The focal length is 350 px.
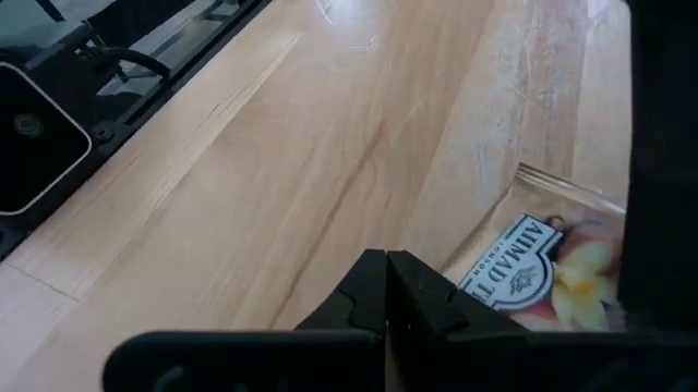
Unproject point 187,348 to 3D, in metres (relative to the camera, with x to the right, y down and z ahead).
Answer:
(-0.016, 0.015, 0.035)

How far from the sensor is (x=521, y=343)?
3.7 cm

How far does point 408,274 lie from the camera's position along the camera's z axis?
8.3 centimetres

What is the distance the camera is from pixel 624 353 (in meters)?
0.04

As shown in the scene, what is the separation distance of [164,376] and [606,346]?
45mm

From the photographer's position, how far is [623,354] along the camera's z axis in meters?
0.04

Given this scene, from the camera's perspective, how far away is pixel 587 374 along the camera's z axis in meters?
0.04

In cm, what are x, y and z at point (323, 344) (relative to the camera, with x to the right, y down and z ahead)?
(-0.3, 1.5, 3.5)

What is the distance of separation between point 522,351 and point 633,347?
0.034ft

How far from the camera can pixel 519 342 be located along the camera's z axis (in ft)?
0.12

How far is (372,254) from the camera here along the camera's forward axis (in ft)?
0.32

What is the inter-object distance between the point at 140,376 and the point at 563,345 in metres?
0.04

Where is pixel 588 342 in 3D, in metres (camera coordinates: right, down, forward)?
(0.024, 0.014, 0.035)

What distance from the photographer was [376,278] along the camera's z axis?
0.265ft

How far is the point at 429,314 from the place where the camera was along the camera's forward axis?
65 mm
